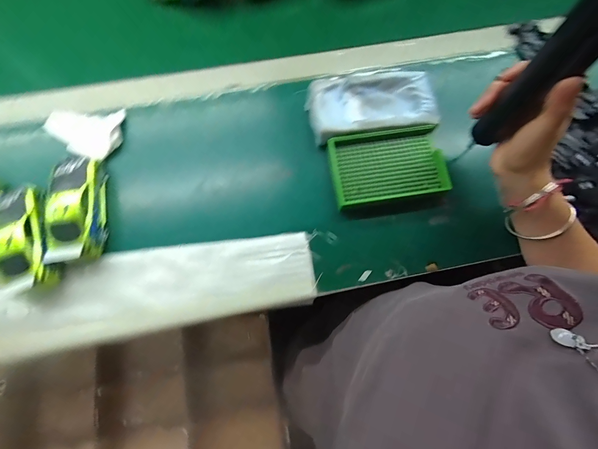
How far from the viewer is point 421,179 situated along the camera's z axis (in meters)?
0.365

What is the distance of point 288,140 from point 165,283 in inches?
11.79

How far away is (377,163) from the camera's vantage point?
36.7 cm

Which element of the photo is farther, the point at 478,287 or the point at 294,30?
the point at 294,30

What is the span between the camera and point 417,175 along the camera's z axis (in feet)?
1.200

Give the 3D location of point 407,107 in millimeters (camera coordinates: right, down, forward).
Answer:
(143, -155, 377)

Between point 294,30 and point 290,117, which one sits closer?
point 290,117

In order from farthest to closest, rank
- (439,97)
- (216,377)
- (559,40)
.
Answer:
(439,97) > (216,377) > (559,40)

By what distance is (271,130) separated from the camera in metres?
0.481

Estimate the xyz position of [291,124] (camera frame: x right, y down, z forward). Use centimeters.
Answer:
(-1.1, -16.4, 46.8)

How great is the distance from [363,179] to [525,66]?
186mm

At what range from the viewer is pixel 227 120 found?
457mm

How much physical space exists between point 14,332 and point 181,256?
18.9cm

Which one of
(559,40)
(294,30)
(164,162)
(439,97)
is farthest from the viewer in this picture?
(294,30)

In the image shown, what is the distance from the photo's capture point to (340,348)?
0.318 metres

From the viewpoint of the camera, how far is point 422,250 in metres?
0.357

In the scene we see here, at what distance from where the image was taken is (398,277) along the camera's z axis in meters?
0.347

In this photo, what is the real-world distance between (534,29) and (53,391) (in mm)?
988

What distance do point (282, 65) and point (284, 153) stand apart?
0.455 feet

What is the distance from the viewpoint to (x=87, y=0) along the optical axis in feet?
2.010

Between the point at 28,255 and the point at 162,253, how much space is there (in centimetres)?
13.6

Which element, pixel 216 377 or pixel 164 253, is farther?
pixel 216 377

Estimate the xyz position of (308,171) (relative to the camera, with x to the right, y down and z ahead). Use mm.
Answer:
(17, -99, 532)
